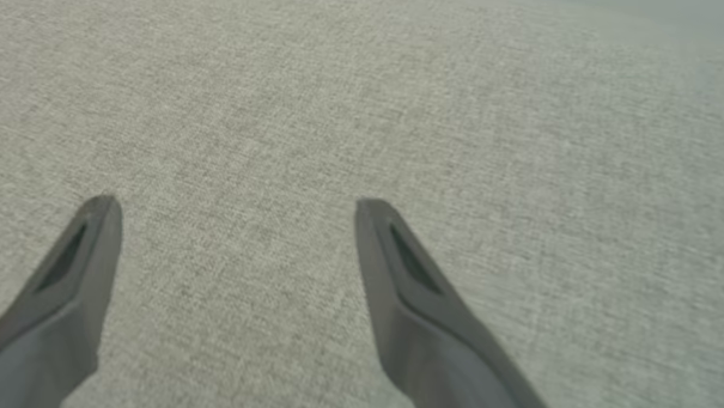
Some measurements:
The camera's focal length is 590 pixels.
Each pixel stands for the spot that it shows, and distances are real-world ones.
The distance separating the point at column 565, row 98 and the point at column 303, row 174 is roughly 10.0 cm.
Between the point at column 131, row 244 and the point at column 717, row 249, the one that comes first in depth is the point at column 131, row 244.
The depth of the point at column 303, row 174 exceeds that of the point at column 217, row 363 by 4.5 cm.
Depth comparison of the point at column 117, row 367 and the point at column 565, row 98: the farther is the point at column 565, row 98.
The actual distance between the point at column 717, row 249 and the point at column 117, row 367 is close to 15.2 cm.
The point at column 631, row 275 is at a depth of 16.3 cm.
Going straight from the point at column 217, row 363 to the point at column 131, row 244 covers 4.0 cm.
